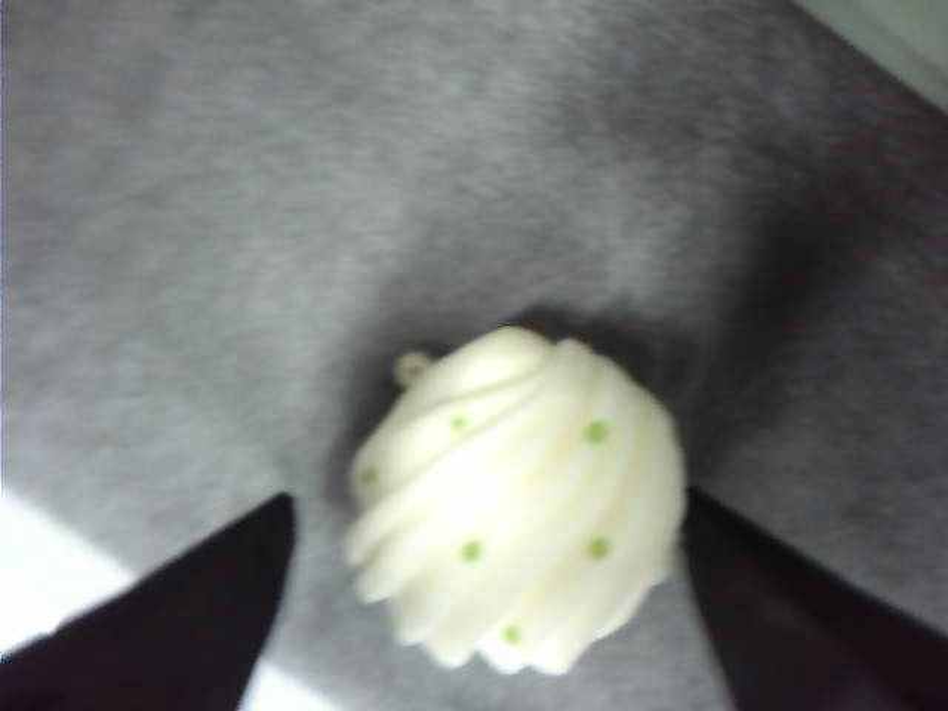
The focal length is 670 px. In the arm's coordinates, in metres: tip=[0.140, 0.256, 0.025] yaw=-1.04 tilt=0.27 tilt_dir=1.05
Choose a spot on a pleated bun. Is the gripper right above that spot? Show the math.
Pleated bun: pixel (519, 496)
Where the gripper would land: (491, 513)
Error right in the picture ≈ 0.007 m
Error up in the picture ≈ 0.011 m
Picture right, in the arm's axes = (cos(yaw), sin(yaw)) = (cos(-1.04), sin(-1.04)) = (0.506, -0.862)
Picture up, in the arm's axes = (-sin(yaw), cos(yaw)) = (0.862, 0.506)
Move = error right × picture right + error up × picture up = 0.007 × (0.506, -0.862) + 0.011 × (0.862, 0.506) = (0.013, 0.000) m
Target = tip + move = (0.140, 0.256) + (0.013, 0.000) = (0.153, 0.256) m
Distance to move = √(0.013² + 0.000²) = 0.013 m
Lined up (within 0.02 m)? 0.013 < 0.02, so yes
